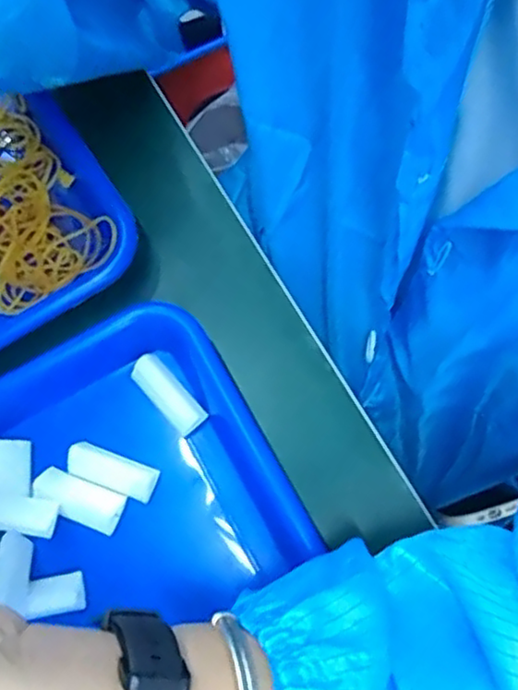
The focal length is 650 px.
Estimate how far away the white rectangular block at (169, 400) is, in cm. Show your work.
Opposite edges: (137, 359), (197, 428)
True span: about 4.9 cm
Span in pixels = sqrt((197 - 137)^2 + (428 - 359)^2) = 91 px
Distance = focal length * true span / span in pixels = 650 * 4.9 / 91 = 35.0 cm
